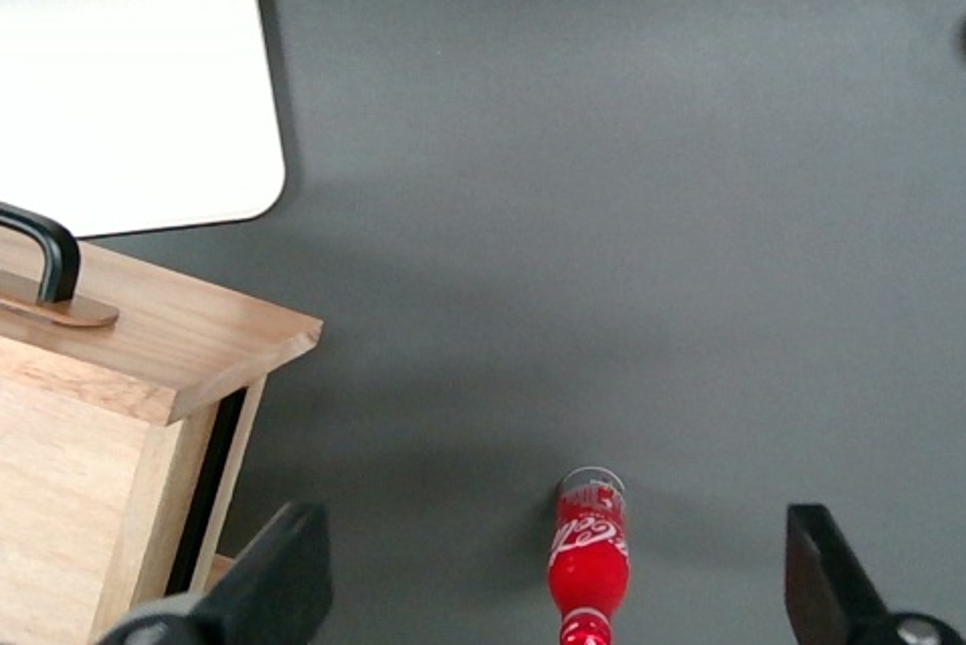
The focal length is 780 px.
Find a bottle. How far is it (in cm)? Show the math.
Location: (589, 571)
Edges: (548, 572), (629, 572)
Span in pixels = 629 - 548 = 81 px
True span: about 5.0 cm
Depth = focal length * true span / span in pixels = 780 * 5.0 / 81 = 48.1 cm
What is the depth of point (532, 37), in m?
0.56
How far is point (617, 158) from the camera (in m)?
0.57
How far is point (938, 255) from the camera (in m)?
0.58
